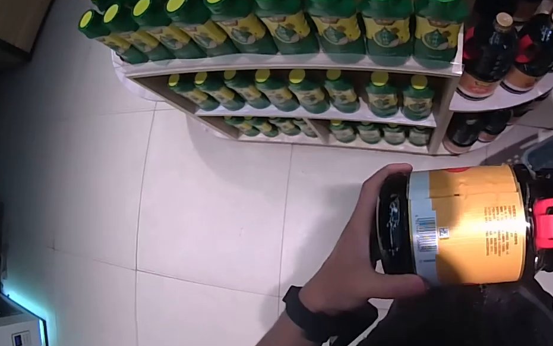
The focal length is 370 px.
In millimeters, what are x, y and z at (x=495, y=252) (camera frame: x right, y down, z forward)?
(174, 63, 253)

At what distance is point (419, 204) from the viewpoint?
286 mm

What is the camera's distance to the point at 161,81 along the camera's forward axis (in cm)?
103.7

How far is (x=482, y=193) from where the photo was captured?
26.4 centimetres

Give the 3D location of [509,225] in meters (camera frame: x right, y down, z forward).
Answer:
(0.182, 0.040, 0.247)

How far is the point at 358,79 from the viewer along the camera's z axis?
0.86 meters

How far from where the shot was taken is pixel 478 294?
37.0 centimetres

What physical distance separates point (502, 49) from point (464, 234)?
19.80 inches

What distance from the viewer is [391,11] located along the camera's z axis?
19.43 inches

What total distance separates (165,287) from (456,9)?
165.8 centimetres

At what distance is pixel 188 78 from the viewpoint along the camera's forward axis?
1.01m

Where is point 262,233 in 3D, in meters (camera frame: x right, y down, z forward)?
(-0.065, 0.252, 1.551)

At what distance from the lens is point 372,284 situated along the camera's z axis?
0.31 metres

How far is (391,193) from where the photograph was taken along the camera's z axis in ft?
1.00
